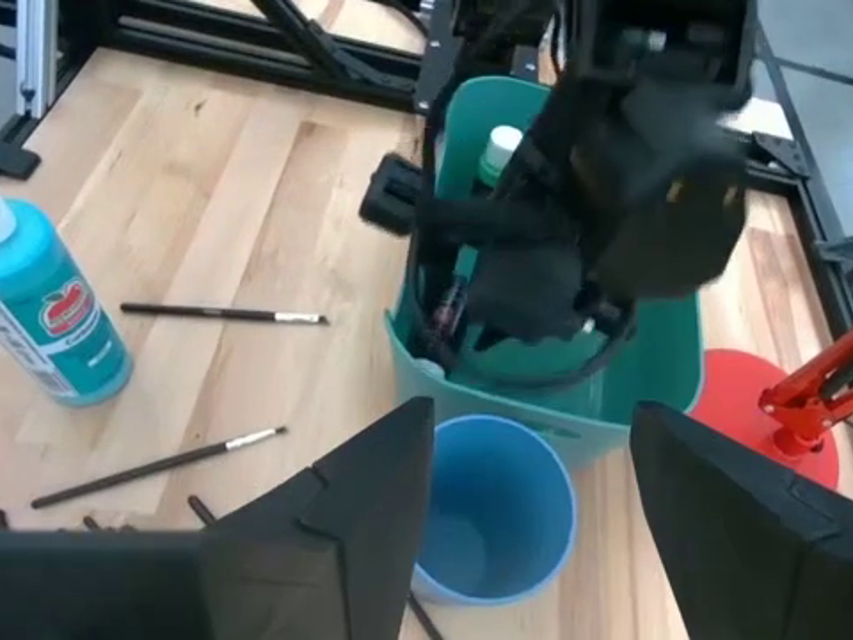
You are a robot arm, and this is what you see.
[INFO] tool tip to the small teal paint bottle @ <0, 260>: 0.28 metres
